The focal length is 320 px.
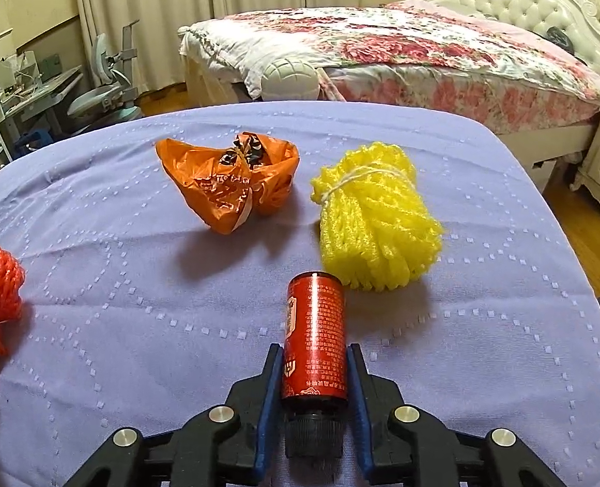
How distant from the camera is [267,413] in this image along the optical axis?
77 millimetres

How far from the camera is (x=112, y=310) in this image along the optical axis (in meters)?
0.145

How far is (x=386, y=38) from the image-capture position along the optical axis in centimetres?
60.3

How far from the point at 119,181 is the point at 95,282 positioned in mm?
112

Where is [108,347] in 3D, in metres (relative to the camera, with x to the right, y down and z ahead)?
(-0.095, 0.048, 0.130)

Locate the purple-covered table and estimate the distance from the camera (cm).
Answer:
(134, 335), 13.5 cm

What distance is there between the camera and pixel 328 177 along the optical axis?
15.4 centimetres

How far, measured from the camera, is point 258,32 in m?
0.701

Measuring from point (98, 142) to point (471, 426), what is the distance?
41.7 cm

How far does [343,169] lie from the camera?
0.146 meters

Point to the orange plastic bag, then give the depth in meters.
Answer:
(231, 181), 0.155 meters

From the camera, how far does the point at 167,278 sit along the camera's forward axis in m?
0.158

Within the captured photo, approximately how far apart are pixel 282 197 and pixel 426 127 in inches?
7.07

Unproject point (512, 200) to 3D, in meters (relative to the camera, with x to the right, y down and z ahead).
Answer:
(0.149, -0.034, 0.188)

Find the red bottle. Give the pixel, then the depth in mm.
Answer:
(314, 335), 108 mm

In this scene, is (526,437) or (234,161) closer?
(526,437)

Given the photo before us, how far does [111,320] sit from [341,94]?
48.8 centimetres

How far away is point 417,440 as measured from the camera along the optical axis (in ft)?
0.197

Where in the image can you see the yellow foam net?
(377, 221)

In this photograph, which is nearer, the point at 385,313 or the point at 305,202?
the point at 385,313
